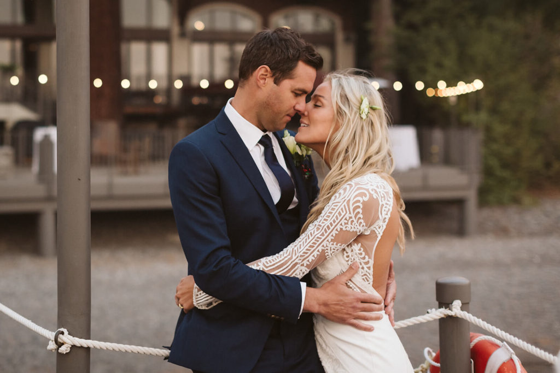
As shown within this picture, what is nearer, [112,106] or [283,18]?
[112,106]

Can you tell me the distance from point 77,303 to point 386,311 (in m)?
1.31

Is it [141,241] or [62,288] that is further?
[141,241]

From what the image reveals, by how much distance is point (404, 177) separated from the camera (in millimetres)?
11875

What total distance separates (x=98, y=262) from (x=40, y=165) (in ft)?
6.28

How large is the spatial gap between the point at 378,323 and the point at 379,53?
51.3 feet

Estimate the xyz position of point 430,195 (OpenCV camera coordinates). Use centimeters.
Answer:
(295, 17, 1209)

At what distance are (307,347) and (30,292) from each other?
21.8ft

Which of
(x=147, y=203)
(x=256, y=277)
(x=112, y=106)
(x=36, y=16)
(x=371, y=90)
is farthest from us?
(x=36, y=16)

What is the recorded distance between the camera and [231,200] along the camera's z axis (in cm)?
235

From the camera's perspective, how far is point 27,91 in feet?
58.4

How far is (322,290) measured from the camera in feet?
7.87

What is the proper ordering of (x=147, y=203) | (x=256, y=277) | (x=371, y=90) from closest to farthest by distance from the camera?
1. (x=256, y=277)
2. (x=371, y=90)
3. (x=147, y=203)

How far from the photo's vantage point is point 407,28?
59.3 feet

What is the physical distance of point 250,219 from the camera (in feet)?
7.81

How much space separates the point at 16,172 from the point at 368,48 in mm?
13643

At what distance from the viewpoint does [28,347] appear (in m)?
6.20

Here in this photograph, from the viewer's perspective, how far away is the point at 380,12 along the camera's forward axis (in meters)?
17.4

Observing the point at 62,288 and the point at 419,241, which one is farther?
the point at 419,241

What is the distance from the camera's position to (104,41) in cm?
1572

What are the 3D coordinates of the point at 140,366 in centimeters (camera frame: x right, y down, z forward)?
(-128, 166, 566)

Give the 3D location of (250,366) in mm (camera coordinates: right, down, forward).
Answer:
(-112, 687, 2352)

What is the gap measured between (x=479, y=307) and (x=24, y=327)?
17.5ft
